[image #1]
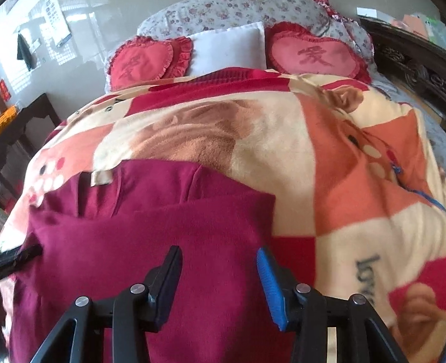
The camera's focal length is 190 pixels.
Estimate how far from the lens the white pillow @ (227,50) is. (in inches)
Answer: 23.1
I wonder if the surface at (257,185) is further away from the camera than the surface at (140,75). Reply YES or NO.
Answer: NO.
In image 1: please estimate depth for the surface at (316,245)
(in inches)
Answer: 6.3
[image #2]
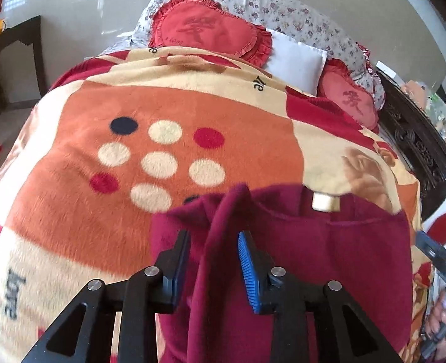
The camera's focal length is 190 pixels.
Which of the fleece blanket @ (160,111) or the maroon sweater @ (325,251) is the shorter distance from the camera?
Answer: maroon sweater
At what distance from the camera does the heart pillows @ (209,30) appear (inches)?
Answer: 19.3
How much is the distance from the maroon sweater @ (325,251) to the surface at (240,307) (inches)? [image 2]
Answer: 4.1
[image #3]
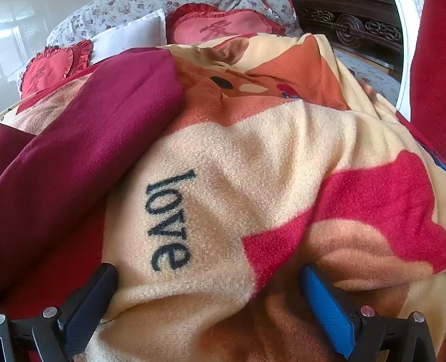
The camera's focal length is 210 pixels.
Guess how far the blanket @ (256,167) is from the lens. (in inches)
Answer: 4.7
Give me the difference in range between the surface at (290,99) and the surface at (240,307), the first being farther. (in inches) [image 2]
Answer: 8.0
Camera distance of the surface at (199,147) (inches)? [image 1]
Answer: 8.1
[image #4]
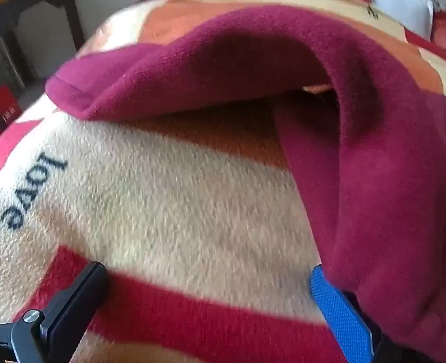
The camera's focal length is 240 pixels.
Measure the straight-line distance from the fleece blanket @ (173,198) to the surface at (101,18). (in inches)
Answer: 62.5
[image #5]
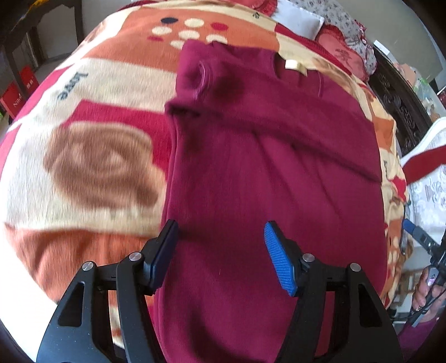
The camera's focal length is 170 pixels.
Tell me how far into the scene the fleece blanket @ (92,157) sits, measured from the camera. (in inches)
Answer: 5.3
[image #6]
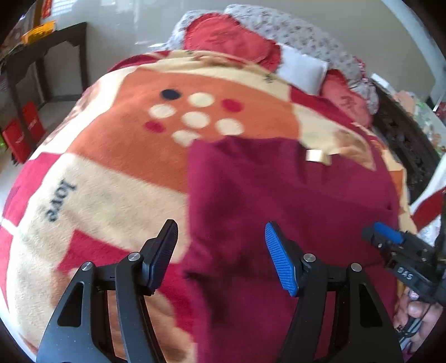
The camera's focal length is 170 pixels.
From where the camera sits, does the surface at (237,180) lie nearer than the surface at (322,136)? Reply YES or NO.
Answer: YES.
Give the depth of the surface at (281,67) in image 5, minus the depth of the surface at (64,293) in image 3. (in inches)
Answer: 6.6
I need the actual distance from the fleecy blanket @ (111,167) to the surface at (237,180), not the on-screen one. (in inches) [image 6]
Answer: 5.8
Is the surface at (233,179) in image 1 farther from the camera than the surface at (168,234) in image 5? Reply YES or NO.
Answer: YES.
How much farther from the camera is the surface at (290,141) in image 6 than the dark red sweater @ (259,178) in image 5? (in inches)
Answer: 2.9
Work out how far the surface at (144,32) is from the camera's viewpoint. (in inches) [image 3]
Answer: 22.9
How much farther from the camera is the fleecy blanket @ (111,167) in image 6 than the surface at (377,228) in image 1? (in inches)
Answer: 1.3
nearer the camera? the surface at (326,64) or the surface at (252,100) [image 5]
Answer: surface at (252,100)
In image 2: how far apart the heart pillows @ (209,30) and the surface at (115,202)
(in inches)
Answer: 24.4
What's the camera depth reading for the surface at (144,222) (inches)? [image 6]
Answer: 6.3
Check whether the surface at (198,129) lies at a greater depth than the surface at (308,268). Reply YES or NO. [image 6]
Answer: YES.
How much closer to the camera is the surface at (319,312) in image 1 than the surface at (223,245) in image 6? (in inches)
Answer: 3.7
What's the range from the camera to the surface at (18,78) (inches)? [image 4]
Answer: 54.5
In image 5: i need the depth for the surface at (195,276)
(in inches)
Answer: 4.8
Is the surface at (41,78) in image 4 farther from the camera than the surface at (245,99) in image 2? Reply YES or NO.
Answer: YES.
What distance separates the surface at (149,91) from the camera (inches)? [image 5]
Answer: 7.1
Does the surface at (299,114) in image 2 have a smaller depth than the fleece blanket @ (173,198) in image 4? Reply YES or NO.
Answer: NO.
